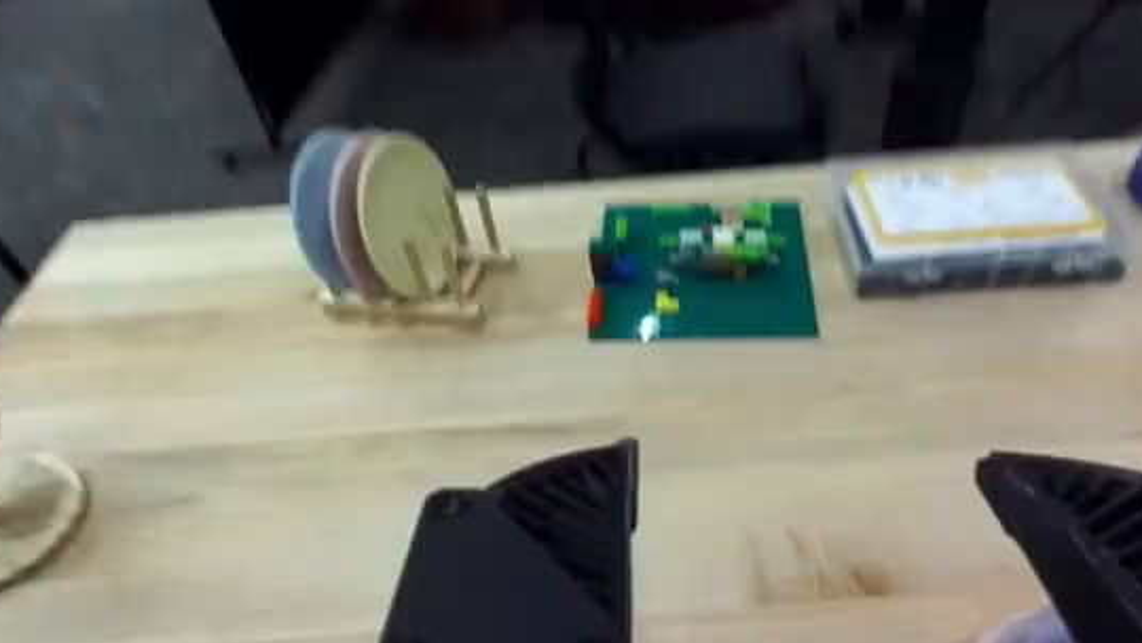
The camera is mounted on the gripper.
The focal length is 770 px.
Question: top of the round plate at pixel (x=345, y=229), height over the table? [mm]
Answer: 109 mm

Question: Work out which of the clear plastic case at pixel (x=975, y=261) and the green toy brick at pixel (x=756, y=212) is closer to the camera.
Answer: the clear plastic case

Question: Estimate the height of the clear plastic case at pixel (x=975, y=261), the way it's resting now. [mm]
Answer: 30 mm

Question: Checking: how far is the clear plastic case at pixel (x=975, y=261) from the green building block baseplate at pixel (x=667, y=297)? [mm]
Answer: 213 mm

